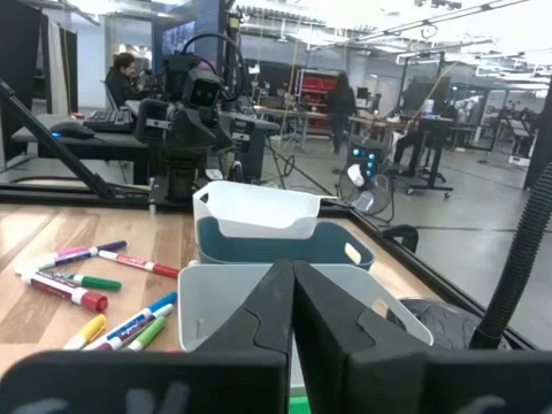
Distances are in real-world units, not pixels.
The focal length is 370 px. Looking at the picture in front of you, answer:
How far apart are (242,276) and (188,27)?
3.221ft

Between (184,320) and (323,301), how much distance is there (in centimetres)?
30.7

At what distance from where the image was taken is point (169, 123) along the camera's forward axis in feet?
1.74

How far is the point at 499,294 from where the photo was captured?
1.221ft

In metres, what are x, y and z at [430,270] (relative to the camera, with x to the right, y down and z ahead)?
(0.236, 0.098, 0.582)

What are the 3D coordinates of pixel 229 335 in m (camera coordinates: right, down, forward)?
(-0.008, 0.022, 0.063)

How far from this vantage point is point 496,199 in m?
4.80

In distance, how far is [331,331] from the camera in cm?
6.7

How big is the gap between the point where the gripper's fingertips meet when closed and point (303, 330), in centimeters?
2.4

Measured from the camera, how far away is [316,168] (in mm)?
4309

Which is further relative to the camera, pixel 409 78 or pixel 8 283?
pixel 409 78

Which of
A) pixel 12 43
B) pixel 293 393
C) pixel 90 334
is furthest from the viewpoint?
pixel 12 43

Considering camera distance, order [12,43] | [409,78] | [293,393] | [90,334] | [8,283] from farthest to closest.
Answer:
[409,78], [12,43], [8,283], [90,334], [293,393]

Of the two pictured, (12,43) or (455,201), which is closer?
(12,43)

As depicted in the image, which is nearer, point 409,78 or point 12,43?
point 12,43

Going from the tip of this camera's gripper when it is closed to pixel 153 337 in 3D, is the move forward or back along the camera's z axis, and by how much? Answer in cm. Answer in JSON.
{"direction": "forward", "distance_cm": 25.3}

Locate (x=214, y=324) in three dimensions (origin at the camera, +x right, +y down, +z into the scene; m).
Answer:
(-0.064, 0.122, 0.383)

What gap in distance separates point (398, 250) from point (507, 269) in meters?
0.29

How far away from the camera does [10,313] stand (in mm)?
372

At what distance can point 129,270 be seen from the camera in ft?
1.60

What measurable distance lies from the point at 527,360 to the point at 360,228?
0.76 meters

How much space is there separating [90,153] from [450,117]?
4.58 m

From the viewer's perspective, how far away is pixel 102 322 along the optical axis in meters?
0.37

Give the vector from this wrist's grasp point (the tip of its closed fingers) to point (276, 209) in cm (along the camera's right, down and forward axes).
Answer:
(-0.4, -1.4, 57.8)

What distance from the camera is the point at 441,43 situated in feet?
14.99

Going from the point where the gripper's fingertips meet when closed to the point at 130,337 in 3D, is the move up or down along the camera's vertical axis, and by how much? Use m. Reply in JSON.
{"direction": "down", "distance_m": 0.110}

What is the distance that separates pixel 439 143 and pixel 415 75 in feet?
2.91
